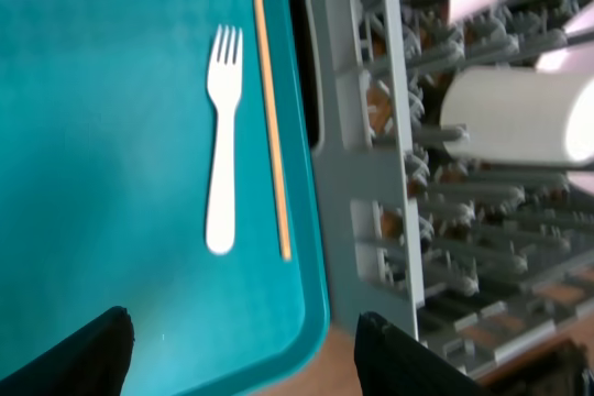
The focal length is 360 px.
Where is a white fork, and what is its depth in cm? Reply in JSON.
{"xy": [226, 56], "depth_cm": 25.8}
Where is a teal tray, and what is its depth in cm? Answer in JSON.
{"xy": [54, 116], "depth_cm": 22.6}
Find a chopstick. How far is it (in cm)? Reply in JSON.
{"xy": [274, 143], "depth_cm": 27.7}
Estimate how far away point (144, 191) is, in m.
0.250
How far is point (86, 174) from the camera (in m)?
0.236
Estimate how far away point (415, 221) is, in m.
0.212
